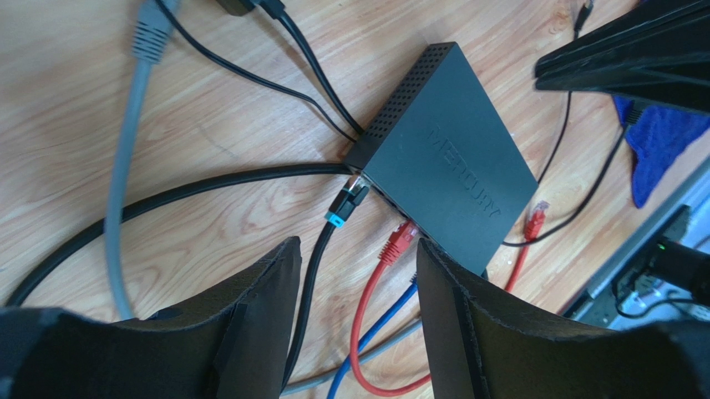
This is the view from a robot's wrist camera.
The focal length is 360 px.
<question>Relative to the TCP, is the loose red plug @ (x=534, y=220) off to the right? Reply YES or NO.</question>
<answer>YES</answer>
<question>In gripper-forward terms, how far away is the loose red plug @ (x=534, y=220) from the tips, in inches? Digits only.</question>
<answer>5.3</answer>
